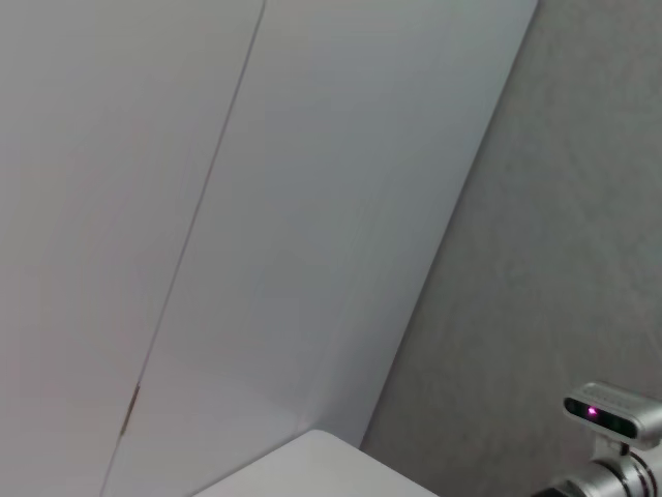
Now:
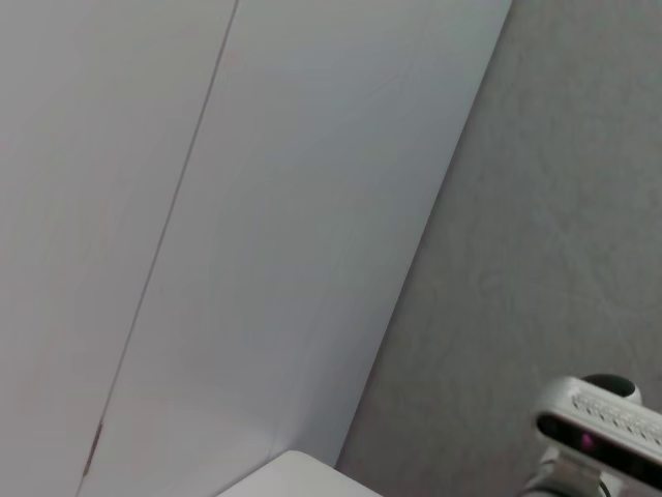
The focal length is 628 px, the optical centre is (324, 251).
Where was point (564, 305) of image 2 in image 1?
[589, 296]
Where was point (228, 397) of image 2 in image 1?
[256, 371]
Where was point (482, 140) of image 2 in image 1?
[510, 130]
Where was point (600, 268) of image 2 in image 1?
[626, 259]
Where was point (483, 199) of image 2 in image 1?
[510, 189]
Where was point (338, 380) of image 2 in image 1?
[363, 364]
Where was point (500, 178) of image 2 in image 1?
[527, 168]
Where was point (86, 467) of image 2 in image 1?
[123, 427]
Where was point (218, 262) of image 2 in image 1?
[249, 238]
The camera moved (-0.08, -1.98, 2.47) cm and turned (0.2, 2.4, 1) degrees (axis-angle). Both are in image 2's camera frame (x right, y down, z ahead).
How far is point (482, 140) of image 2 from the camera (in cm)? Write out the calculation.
In image 1: (510, 130)
Lens distortion: small
Corrected for the turn = (510, 130) rotated by (-0.2, -2.4, -1) degrees = (480, 131)
Parallax in y = 131 - 140 = -9 px, too small to triangulate
Depth by eye ≈ 119.1 cm
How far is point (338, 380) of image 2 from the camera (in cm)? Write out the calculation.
In image 1: (363, 364)
Lens distortion: small
Corrected for the turn = (363, 364) rotated by (-0.2, -2.4, -1) degrees = (339, 366)
Parallax in y = 366 - 380 = -14 px
Pixels from centre = 366 - 251 = 115 px
Depth = (focal length * move down - pixels from centre * move ahead) / parallax = (628 * (-1.98) - 115 * 2.47) / (-14) = (-1243.44 - 284.05) / (-14) = -1527.49 / (-14) = 109.1 cm
